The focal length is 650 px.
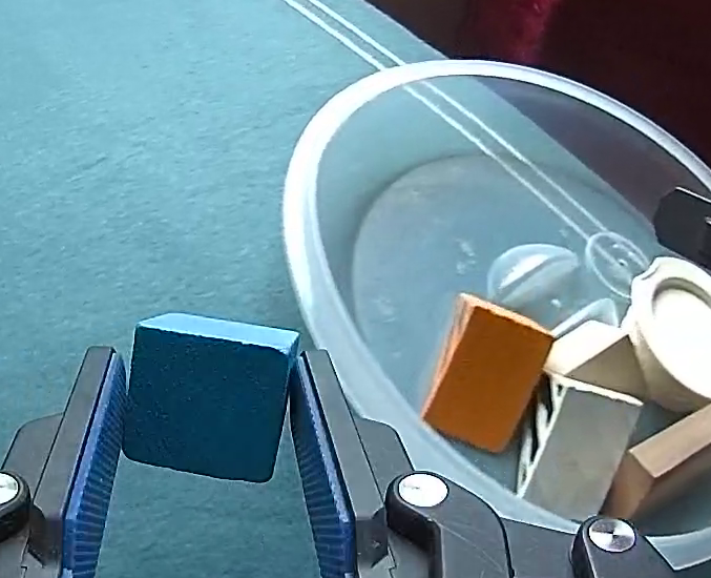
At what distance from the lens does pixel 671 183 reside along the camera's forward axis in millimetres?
289

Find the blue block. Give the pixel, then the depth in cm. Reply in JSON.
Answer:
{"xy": [210, 395], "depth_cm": 11.3}

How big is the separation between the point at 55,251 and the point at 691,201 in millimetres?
208

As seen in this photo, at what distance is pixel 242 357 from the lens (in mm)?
112

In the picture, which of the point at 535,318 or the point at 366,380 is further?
the point at 535,318

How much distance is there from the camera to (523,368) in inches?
7.78

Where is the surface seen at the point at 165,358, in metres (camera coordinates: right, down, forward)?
(-0.033, 0.013, 0.111)

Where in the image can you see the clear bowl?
[313,159]

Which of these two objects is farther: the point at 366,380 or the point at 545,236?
the point at 545,236

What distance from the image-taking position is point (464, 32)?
2.288 ft

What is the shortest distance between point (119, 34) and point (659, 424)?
0.299 metres

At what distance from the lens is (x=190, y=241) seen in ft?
0.727

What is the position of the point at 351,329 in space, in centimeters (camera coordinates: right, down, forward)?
(-0.1, 1.1, 17.1)

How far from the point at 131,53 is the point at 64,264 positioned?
0.132 meters

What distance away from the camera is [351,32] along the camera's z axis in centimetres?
33.8

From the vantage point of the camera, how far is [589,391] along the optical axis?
0.186 meters

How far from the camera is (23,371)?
6.84 inches

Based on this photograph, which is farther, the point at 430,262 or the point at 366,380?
the point at 430,262

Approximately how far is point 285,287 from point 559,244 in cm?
12.5
